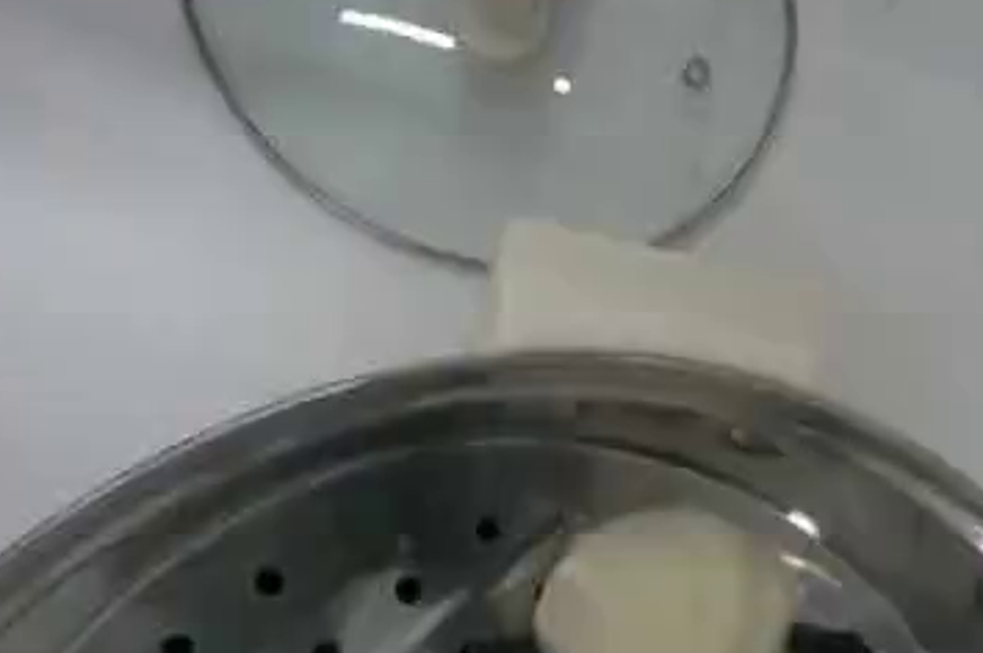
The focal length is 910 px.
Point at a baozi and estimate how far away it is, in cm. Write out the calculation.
Pixel: (663, 621)
Opposite edges: (535, 621), (793, 621)
Span in pixels = 793 - 535 = 258 px
Real span: about 5.6 cm
Depth = focal length * real span / span in pixels = 910 * 5.6 / 258 = 19.8 cm
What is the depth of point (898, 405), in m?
0.439
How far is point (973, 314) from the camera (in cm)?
46.0
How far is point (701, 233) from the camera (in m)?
0.423
